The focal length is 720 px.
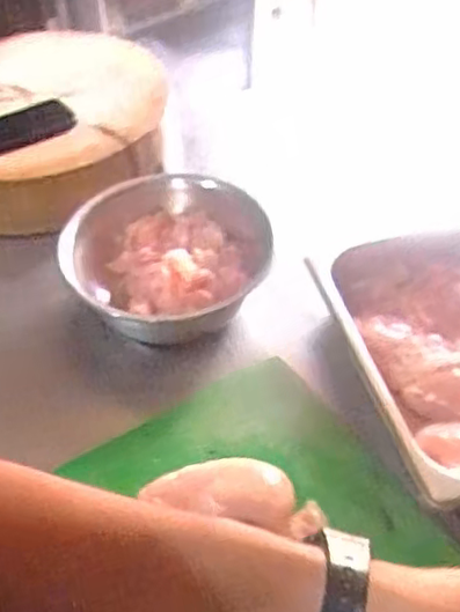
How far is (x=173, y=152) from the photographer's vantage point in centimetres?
108.7

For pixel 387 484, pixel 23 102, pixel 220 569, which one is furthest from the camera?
pixel 23 102

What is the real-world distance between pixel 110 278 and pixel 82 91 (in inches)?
11.80

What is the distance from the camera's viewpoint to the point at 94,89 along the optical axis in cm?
100.8

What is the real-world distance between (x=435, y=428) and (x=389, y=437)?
1.88 inches

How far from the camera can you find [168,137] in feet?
3.522

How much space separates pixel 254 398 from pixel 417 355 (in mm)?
178

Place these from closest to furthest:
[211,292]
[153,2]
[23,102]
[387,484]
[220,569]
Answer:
[220,569] → [387,484] → [211,292] → [23,102] → [153,2]

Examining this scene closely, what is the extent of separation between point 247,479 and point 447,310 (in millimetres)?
312

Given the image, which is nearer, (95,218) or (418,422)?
(418,422)

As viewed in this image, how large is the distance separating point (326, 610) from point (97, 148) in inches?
27.93

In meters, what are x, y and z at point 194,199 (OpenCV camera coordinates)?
(-0.044, -0.127, 0.866)

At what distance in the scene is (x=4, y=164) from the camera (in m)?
0.897

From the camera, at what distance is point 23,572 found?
0.343m

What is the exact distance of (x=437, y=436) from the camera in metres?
0.702

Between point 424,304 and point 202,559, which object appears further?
point 424,304

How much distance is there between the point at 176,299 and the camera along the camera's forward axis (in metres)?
0.810

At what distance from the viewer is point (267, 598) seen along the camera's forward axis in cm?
33.2

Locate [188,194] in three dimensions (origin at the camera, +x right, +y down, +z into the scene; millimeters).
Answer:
(-51, -133, 862)

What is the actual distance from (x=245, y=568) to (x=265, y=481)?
0.311 meters

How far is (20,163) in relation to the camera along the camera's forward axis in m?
0.898

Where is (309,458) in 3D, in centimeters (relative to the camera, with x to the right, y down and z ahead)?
(7.6, 14.8, 70.4)

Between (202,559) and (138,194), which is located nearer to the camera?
(202,559)
